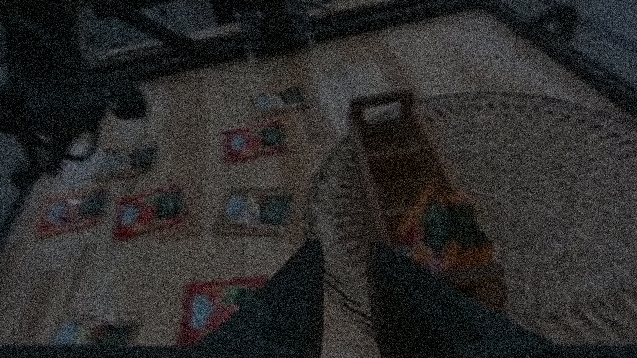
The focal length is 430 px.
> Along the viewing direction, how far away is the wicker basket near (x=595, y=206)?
15.5 inches.
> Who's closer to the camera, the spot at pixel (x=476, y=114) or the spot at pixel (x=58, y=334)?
The spot at pixel (x=58, y=334).
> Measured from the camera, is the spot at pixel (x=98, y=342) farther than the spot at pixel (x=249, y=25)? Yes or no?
No.
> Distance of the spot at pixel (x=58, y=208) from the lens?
19.7 inches.
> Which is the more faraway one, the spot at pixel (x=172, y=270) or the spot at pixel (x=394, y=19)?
The spot at pixel (x=394, y=19).
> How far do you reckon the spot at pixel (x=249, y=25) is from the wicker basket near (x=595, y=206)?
24.2 inches.
